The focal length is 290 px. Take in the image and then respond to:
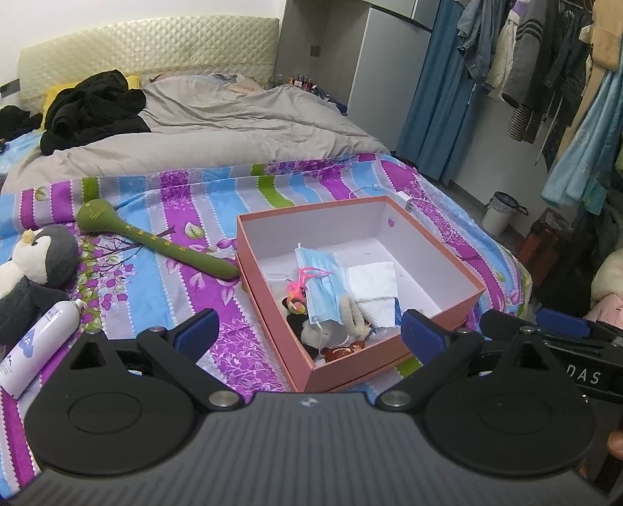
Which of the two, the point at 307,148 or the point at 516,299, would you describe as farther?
the point at 307,148

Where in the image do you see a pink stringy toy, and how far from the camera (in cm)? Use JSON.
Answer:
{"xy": [298, 286], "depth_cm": 42.8}

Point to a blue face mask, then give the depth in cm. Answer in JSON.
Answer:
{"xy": [321, 280], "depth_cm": 48.3}

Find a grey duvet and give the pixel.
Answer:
[218,129]

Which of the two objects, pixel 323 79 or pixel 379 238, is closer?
pixel 379 238

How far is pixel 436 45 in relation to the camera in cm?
184.4

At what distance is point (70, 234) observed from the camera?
0.435 meters

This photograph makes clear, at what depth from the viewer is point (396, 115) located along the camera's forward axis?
7.427 feet

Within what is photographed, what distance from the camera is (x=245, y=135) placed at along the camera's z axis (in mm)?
839

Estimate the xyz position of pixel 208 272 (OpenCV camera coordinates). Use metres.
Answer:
(-0.192, 0.054, 0.526)

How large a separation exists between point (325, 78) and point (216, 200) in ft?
5.998

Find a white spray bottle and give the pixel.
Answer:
(39, 346)

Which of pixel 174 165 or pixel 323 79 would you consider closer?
pixel 174 165

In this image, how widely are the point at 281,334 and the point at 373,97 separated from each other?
2.123 m

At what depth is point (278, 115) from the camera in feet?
3.397

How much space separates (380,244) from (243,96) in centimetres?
84.9

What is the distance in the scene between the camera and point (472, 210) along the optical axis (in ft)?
6.991

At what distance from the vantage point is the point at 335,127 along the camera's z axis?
1.107m

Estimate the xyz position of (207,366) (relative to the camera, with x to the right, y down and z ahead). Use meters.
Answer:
(-0.154, 0.182, 0.388)

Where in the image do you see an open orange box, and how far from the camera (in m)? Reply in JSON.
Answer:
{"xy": [436, 249], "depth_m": 0.525}

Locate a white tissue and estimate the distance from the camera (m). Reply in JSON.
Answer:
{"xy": [374, 280], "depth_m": 0.484}

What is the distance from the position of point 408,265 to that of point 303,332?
11.85 inches

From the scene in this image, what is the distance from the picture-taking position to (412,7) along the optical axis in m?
1.524
